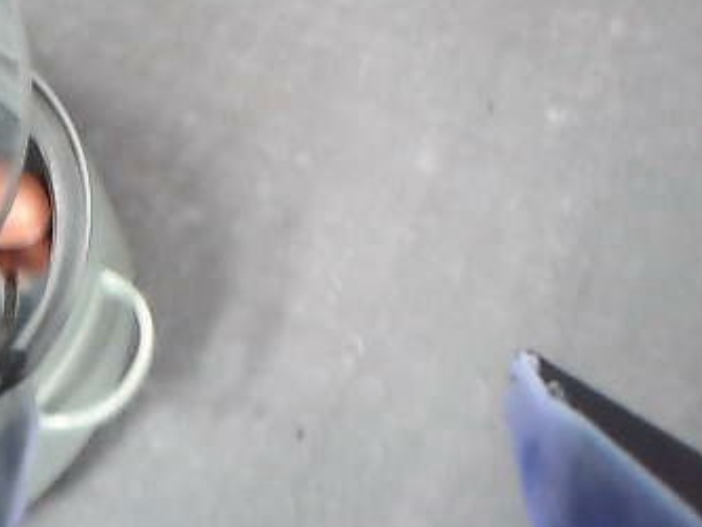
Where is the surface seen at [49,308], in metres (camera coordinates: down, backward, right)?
(0.019, -0.383, -0.123)

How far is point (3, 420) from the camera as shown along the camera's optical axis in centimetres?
11.1

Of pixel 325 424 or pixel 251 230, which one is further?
pixel 251 230

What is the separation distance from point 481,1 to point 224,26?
0.169m

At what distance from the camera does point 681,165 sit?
22.87 inches

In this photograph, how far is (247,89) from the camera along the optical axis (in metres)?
0.581

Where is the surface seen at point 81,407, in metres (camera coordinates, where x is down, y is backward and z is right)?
(0.061, -0.398, -0.113)

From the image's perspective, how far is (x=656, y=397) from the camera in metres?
0.523

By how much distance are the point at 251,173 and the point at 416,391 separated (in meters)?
0.158

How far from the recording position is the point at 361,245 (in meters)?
0.545

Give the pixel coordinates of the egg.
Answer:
(1,213)

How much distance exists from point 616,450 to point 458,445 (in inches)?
16.08

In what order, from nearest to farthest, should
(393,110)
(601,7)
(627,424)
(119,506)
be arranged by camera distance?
1. (627,424)
2. (119,506)
3. (393,110)
4. (601,7)

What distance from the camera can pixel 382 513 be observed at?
48.8 cm

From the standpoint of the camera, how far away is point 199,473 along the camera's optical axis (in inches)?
19.25

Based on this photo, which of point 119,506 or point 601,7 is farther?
point 601,7

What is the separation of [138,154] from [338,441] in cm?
20.6

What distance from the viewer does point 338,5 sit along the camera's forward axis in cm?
61.1
